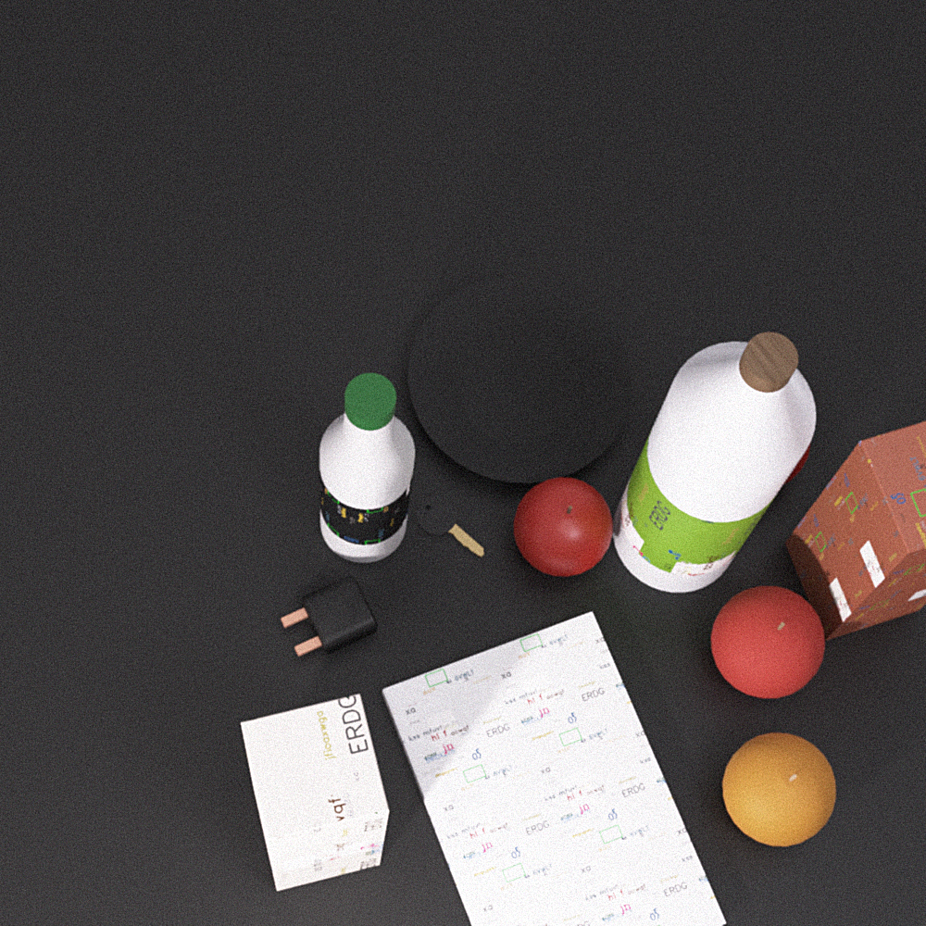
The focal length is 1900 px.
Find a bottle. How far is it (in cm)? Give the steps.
Position in the image: (714, 461)
Endpoints: (656, 420), (773, 498)
Size in the image = √((773 − 656)² + (498 − 420)²) = 141 px
Real size ≈ 8.6 cm
Depth = focal length × real size / size in the image = 1900 × 8.6 / 141 = 115.9 cm
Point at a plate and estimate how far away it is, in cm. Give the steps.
Position in the image: (520, 379)
Endpoints: (408, 378), (631, 378)
Size in the image = 631 − 408 = 223 px
Real size ≈ 16.0 cm
Depth = focal length × real size / size in the image = 1900 × 16.0 / 223 = 136.3 cm
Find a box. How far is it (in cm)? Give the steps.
Position in the image: (317, 791)
Endpoints: (258, 806), (380, 777)
Size in the image = √((380 − 258)² + (806 − 777)²) = 125 px
Real size ≈ 6.9 cm
Depth = focal length × real size / size in the image = 1900 × 6.9 / 125 = 104.9 cm
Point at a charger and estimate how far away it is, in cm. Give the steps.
Position in the image: (334, 617)
Endpoints: (315, 590), (341, 648)
Size in the image = √((341 − 315)² + (648 − 590)²) = 64 px
Real size ≈ 4.3 cm
Depth = focal length × real size / size in the image = 1900 × 4.3 / 64 = 127.7 cm
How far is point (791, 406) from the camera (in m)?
1.081
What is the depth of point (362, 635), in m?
1.281
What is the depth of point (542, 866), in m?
1.238
